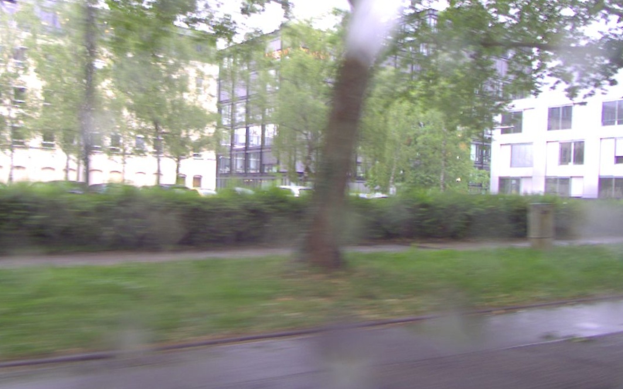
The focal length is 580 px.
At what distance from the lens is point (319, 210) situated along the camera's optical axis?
10.9 meters

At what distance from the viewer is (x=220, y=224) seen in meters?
15.8

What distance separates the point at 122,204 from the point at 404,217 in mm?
10407

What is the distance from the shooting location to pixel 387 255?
539 inches

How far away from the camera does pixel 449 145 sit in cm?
4812

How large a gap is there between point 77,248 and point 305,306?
6.80 m

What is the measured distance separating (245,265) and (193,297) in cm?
261

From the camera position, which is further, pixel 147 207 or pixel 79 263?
pixel 147 207

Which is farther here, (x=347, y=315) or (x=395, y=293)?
(x=395, y=293)

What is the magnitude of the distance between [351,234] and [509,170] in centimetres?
5031

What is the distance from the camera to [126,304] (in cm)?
769

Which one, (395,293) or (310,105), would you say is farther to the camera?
(310,105)

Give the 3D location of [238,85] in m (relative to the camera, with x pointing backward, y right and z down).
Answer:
(-35.59, -4.53, -6.49)

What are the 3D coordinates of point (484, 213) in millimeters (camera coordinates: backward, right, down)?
(-22891, 6369, 684)

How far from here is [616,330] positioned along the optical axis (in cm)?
824

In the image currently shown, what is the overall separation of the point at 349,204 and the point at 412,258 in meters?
5.18

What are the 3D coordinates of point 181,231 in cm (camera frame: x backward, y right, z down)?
(-1481, -341, 93)

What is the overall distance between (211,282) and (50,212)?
5.54m

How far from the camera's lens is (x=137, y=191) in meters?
13.8

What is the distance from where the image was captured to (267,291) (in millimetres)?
9009

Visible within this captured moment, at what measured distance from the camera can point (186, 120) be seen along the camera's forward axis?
1273 inches

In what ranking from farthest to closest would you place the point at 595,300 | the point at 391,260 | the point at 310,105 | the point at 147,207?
the point at 310,105
the point at 147,207
the point at 391,260
the point at 595,300

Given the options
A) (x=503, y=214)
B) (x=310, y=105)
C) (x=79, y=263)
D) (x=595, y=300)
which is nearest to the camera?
(x=79, y=263)
